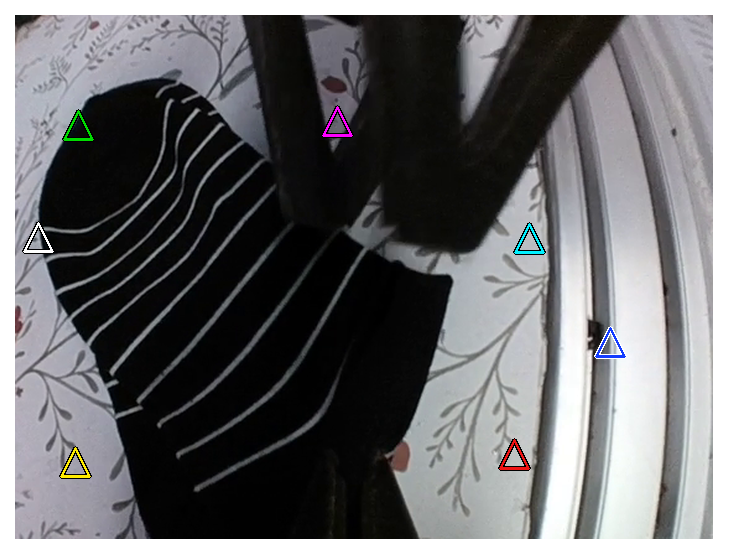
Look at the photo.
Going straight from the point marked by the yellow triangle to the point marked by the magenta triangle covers 14.7 cm.
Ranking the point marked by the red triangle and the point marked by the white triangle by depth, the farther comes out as the point marked by the white triangle.
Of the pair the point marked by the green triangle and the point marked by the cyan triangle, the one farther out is the point marked by the green triangle.
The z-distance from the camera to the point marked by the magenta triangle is 14.1 cm.
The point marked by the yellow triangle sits 10.5 cm from the camera.
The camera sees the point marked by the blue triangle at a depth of 11.1 cm.
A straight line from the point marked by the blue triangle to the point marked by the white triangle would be 20.7 cm long.
